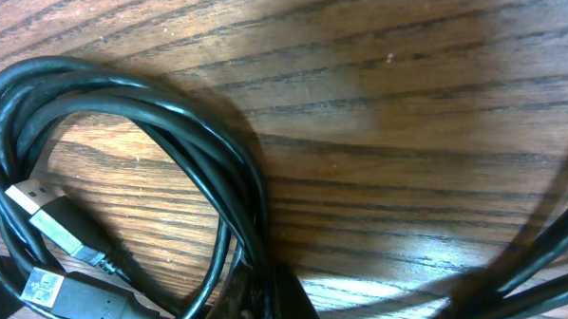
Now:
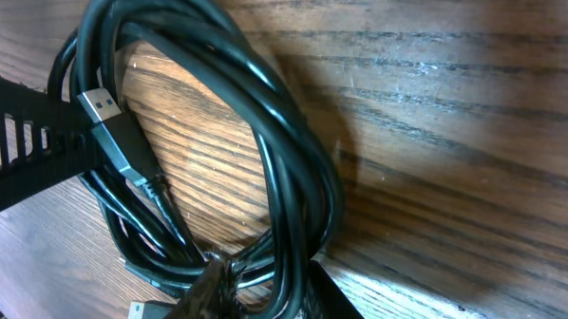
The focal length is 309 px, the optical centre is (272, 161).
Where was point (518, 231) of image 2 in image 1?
[373, 201]
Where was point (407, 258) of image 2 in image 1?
[306, 251]
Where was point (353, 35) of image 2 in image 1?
[197, 70]
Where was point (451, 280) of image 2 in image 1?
[345, 260]
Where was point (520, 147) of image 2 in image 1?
[348, 131]
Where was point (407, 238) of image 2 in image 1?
[300, 233]
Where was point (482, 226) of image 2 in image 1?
[348, 205]
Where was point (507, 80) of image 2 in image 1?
[318, 80]
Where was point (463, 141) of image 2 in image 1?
[307, 137]
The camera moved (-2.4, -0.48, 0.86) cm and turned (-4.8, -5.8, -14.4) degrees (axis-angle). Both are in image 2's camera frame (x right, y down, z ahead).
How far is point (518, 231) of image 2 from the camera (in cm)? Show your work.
Same point in image 1: (373, 201)
Lens distortion: small
Without the rotation = (373, 201) rotated by (4.8, 5.8, 14.4) degrees = (397, 205)
Disparity in x = 397 − 518 = -121 px
Pixels from centre = 397 − 272 = 125 px
Depth = (focal length × move right − pixels from centre × move ahead) ÷ disparity = (309 × (-2.4) − 125 × 0.86) ÷ (-121) = (-741.6 − 107.5) ÷ (-121) = -849.1 ÷ (-121) = 7.0 cm
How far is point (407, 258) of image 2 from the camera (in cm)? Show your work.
Same point in image 1: (306, 251)
Lens distortion: small
Without the rotation = (306, 251) rotated by (4.8, 5.8, 14.4) degrees = (316, 234)
Disparity in x = 316 − 407 = -91 px
Pixels from centre = 316 − 272 = 44 px
Depth = (focal length × move right − pixels from centre × move ahead) ÷ disparity = (309 × (-2.4) − 44 × 0.86) ÷ (-91) = (-741.6 − 37.84) ÷ (-91) = -779.44 ÷ (-91) = 8.6 cm
